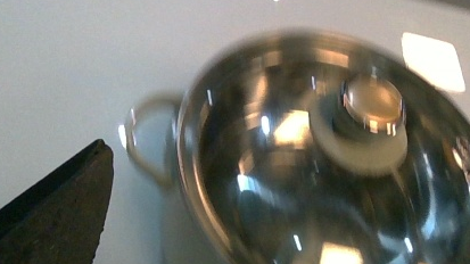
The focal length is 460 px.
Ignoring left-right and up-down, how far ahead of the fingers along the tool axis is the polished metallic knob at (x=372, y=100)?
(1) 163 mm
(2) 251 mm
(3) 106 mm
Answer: (1)
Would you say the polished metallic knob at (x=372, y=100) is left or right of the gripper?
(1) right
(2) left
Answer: (1)
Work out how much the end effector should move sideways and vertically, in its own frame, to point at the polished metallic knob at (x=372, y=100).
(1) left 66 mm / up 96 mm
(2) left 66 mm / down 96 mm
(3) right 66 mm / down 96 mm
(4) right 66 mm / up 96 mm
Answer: (3)
